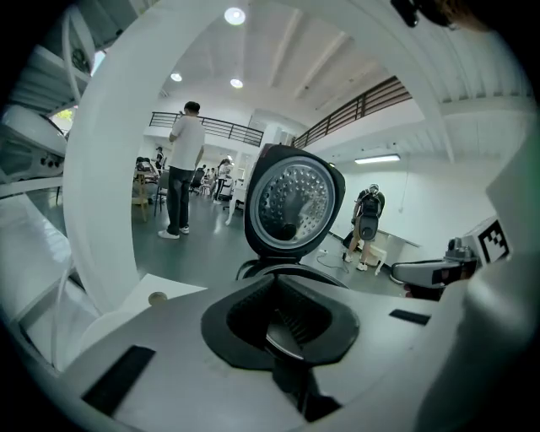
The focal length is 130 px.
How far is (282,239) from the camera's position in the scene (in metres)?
0.32

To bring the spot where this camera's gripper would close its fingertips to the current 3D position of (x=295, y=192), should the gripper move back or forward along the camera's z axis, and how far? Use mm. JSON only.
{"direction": "forward", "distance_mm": 178}

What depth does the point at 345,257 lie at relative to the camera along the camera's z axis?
2.22 metres

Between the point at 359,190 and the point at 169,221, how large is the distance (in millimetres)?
4450

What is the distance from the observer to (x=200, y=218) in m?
2.44

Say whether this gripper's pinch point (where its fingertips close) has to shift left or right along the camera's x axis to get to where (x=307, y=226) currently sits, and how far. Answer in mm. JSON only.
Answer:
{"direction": "right", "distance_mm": 87}

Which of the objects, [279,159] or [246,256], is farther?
[246,256]

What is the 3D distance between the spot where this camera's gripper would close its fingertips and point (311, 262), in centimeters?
197.2

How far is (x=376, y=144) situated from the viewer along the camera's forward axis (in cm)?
208.6

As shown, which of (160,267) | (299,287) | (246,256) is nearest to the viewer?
(299,287)

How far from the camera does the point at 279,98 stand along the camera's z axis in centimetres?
443.0

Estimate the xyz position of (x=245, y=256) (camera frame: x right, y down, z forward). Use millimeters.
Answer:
(-371, 579, 1647)

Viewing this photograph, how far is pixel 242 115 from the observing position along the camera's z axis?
4.67 metres

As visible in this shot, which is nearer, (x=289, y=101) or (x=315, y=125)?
(x=315, y=125)

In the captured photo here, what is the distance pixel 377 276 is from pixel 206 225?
3235 millimetres

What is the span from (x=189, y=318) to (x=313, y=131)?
5256 millimetres

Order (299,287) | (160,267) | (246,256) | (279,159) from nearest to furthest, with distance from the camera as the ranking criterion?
(299,287), (279,159), (160,267), (246,256)

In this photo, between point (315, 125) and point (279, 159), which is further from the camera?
point (315, 125)

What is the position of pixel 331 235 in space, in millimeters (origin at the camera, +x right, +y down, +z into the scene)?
(1819, 673, 3709)

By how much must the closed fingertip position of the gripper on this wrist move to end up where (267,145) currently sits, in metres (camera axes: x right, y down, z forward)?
(-0.017, -0.185, 0.115)

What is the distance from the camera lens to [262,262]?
30.4 cm

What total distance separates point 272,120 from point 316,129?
236.7 centimetres

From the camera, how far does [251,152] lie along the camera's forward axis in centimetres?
515.6

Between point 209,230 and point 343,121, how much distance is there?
3856 mm

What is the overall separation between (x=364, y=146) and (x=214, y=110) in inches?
228.68

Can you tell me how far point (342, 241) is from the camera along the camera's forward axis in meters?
3.17

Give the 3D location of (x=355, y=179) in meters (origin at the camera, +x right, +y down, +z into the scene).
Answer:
(2.420, -1.020, 3.252)
